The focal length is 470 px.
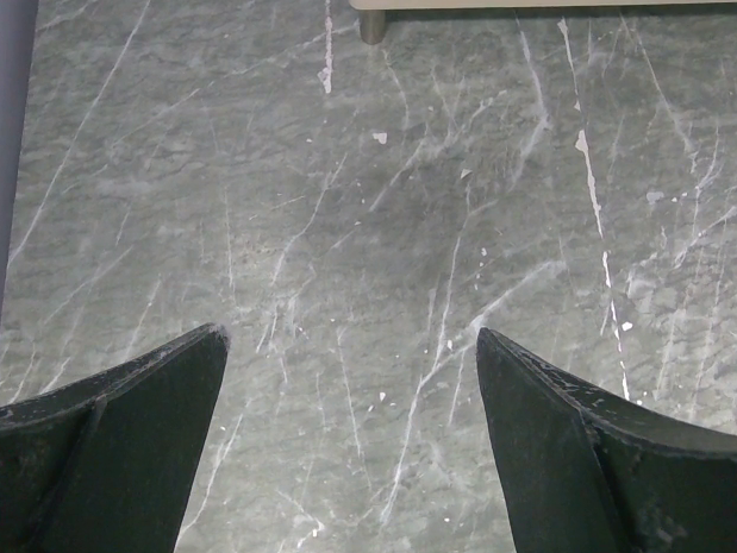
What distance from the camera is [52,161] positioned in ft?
1.351

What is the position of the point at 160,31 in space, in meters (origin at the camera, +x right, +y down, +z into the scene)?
(-0.198, -0.233, 0.441)

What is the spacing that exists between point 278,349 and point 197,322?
2.76 inches

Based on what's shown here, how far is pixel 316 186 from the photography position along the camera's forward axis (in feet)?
1.323

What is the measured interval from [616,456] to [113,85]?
1.622ft

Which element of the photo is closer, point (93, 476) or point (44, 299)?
point (93, 476)

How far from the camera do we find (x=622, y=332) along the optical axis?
372 millimetres

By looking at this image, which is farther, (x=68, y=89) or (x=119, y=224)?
(x=68, y=89)

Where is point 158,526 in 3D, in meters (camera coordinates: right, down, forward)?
(-0.050, 0.060, 0.110)

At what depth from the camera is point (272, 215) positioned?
1.305 feet

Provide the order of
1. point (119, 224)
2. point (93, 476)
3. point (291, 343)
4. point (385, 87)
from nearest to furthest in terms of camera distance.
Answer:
1. point (93, 476)
2. point (291, 343)
3. point (119, 224)
4. point (385, 87)

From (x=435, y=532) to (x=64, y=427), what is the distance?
327mm

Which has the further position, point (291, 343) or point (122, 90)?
point (122, 90)

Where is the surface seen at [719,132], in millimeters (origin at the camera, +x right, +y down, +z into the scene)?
(313, -128, 411)

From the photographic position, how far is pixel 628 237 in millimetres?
390

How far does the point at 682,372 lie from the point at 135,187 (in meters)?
0.480

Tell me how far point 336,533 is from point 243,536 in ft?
0.227

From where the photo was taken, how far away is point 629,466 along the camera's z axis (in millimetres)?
67

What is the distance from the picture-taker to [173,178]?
406 millimetres

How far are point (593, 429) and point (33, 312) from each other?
43.7 centimetres

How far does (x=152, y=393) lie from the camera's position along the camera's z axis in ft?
0.350

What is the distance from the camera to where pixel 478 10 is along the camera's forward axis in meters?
0.442

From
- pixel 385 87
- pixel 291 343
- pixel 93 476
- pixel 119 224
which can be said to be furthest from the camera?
pixel 385 87
